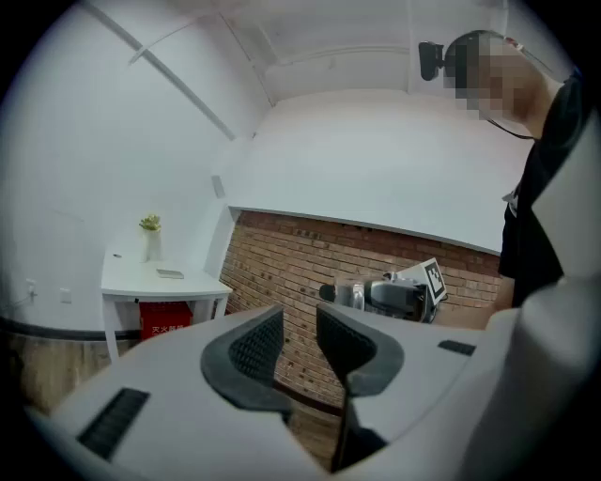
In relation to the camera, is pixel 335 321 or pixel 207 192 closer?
pixel 335 321

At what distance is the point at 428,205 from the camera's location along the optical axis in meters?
0.690

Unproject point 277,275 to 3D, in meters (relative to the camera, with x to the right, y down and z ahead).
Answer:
(-0.177, 0.286, 1.073)

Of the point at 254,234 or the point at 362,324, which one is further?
the point at 254,234

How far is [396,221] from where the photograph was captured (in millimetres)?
744

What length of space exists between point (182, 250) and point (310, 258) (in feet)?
3.690

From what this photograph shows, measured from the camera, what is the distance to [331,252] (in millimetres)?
974

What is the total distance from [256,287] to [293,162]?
1.100 metres

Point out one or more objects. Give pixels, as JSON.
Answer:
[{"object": "cup", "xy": [349, 293]}]

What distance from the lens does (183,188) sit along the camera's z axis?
968 mm

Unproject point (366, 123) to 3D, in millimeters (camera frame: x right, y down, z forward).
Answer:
(585, -1019, 976)

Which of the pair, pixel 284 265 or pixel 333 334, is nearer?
pixel 333 334

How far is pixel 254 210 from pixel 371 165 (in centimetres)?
100.0

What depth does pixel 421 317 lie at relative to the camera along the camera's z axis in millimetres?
144

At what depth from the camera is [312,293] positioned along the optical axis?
947 millimetres

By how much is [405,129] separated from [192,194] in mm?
1921

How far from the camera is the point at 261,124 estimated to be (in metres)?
1.469

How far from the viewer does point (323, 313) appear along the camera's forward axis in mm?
98
